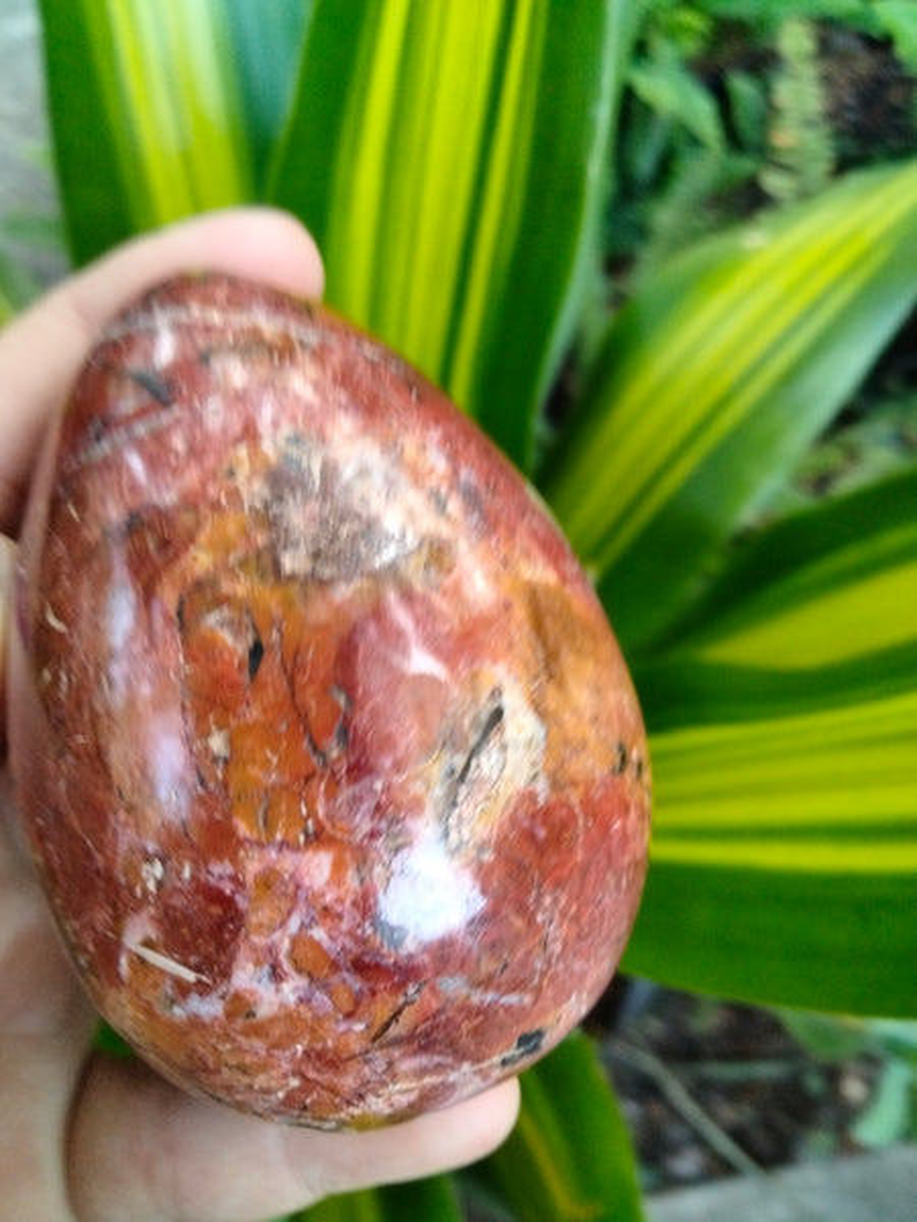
The overall length of the red jasper egg works out to 8 cm.
From the image, the width of the red jasper egg is estimated at 6 cm.
